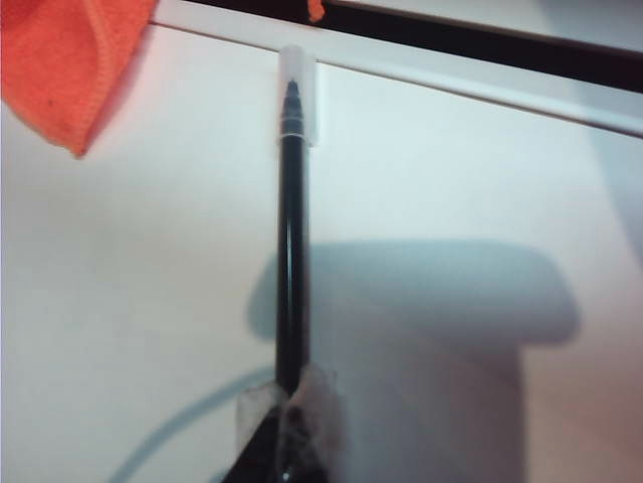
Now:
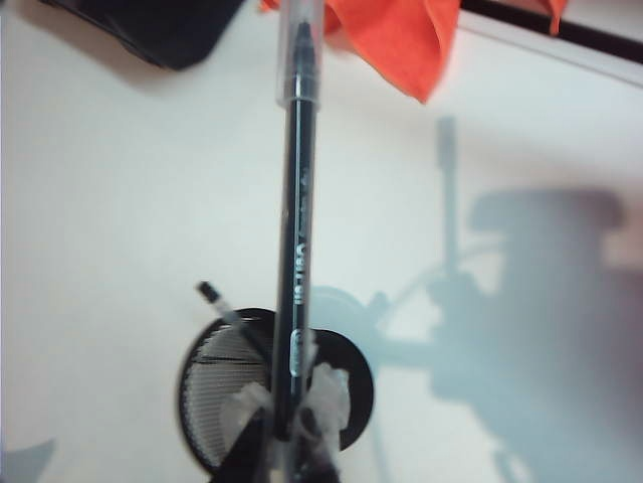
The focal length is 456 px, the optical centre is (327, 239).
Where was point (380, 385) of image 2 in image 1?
out of view
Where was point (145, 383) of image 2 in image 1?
out of view
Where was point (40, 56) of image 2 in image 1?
out of view
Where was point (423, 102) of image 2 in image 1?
[79, 154]
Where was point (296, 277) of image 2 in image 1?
moved
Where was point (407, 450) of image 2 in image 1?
out of view
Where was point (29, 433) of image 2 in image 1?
out of view
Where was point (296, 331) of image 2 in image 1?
out of view
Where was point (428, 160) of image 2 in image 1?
[76, 275]
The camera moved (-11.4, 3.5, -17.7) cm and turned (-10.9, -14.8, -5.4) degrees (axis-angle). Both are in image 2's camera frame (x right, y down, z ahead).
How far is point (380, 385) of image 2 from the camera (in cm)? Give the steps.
In image 1: out of view, so can't triangulate
Depth by eye ≈ 31.3 cm
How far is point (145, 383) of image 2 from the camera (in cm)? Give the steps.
In image 1: out of view, so can't triangulate
Depth by eye ≈ 39.2 cm
